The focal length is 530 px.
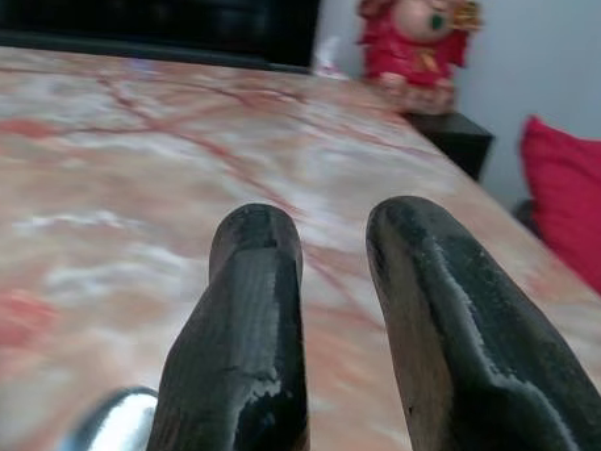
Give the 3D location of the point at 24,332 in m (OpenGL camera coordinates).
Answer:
(-0.125, -0.048, -0.234)

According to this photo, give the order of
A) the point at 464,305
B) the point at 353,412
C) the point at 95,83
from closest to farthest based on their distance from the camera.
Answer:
the point at 464,305
the point at 353,412
the point at 95,83

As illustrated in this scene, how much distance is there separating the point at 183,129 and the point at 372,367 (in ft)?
1.123

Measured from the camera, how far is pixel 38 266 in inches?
11.04

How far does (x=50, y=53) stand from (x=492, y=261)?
813 mm

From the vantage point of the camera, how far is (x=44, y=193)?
35.8cm

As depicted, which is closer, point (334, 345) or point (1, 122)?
point (334, 345)

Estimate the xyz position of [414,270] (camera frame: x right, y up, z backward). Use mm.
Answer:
(16, -6, -77)

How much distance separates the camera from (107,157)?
0.431 meters

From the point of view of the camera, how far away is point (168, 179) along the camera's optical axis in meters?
0.408

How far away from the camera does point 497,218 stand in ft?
1.405

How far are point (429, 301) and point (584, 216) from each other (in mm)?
894

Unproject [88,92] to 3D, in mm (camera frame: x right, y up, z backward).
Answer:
(-239, 149, -590)

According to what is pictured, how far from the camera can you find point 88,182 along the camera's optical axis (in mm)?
385

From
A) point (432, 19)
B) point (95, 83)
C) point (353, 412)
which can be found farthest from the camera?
point (432, 19)

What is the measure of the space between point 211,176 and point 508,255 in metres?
0.227

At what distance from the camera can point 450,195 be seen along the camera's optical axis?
1.513ft

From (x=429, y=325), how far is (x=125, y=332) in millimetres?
205

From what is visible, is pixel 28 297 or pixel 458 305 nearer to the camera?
pixel 458 305

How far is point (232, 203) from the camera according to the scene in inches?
15.23

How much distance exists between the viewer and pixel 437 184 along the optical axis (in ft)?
1.575

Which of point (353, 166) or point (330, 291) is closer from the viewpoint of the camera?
point (330, 291)

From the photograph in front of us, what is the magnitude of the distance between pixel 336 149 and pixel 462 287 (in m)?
0.466
